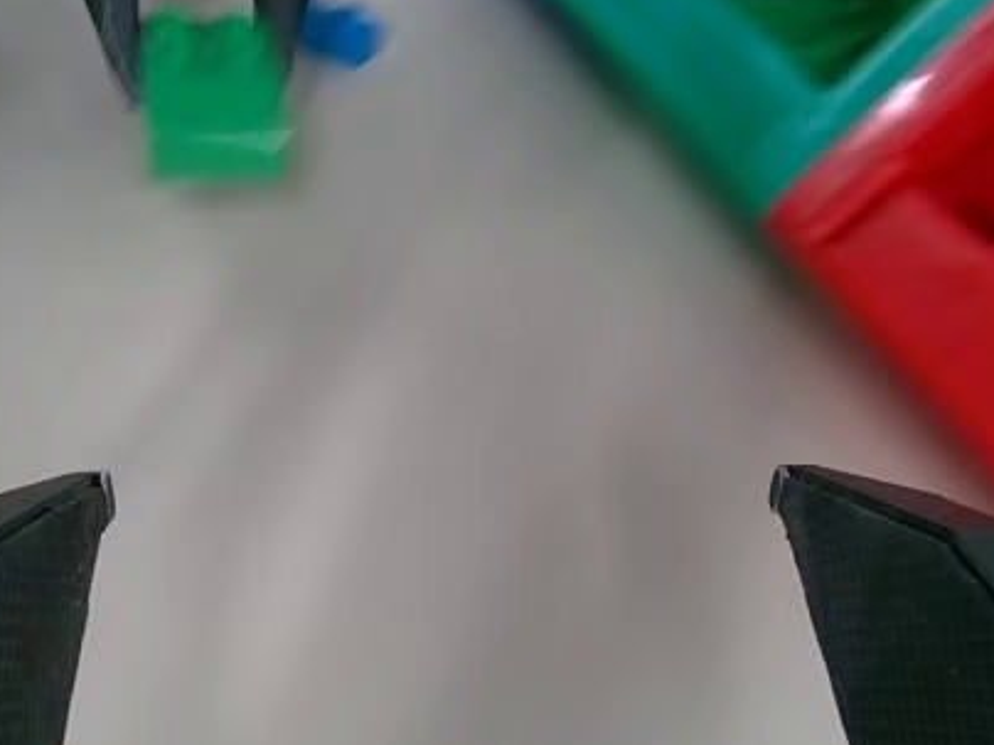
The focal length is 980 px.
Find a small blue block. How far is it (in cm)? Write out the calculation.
Pixel: (343, 33)
Edges: (336, 63), (350, 3)
Size in pixels = √((350 - 336)² + (63 - 3)²) = 62 px
Physical size ≈ 1.9 cm
Depth = focal length · physical size / size in pixels = 980 · 1.9 / 62 = 30.0 cm
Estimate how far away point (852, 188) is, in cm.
20.7
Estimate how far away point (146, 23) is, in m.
0.255
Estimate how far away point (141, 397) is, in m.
0.211
